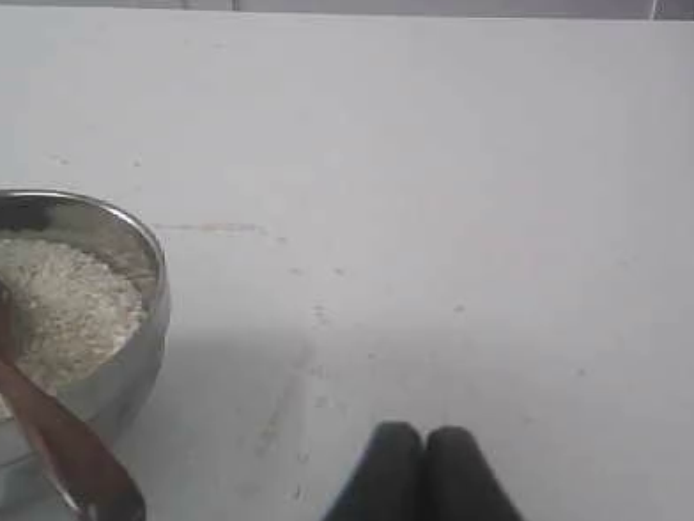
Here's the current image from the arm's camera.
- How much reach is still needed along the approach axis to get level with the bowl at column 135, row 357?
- 15.2 cm
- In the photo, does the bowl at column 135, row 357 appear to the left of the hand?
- yes
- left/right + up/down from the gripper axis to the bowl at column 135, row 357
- left 9.0 cm / down 5.7 cm
